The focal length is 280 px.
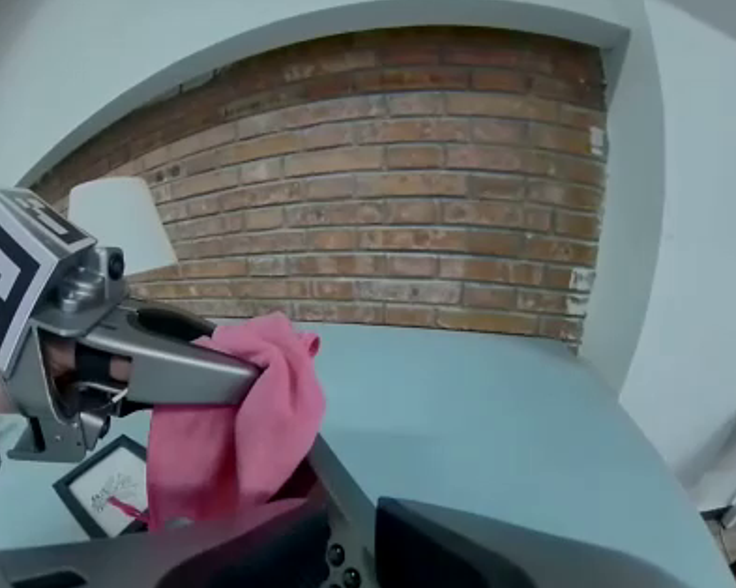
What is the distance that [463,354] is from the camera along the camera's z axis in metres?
0.510

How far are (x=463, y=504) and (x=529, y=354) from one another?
0.387 metres

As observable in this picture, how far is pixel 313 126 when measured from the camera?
60.1 cm

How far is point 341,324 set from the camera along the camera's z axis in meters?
0.680

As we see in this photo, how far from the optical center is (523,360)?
48.3 cm

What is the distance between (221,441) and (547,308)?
654mm

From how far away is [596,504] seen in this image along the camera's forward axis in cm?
17.9

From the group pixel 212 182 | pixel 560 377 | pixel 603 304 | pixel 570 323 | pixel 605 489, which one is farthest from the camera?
pixel 212 182

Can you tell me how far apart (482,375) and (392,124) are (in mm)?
524

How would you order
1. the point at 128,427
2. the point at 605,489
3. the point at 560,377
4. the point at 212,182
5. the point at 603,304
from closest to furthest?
1. the point at 605,489
2. the point at 128,427
3. the point at 560,377
4. the point at 603,304
5. the point at 212,182

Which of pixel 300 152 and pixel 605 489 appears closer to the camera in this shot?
pixel 605 489

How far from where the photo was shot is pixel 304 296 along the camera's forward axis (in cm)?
69.1

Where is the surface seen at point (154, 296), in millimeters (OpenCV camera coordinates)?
(-703, -18, 808)

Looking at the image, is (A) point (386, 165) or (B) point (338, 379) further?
(A) point (386, 165)

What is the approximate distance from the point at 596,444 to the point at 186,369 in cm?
42.3

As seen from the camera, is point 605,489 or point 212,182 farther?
point 212,182

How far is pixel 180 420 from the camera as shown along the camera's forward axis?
12.9 centimetres

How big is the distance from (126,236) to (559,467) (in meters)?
0.682

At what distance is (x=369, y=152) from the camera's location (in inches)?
23.30

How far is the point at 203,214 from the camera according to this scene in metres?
0.703

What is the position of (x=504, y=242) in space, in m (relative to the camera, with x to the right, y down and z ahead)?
(0.285, -0.115, 0.571)

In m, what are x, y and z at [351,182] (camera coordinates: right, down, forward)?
(-0.035, -0.243, 0.613)

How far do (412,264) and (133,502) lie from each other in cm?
60.8
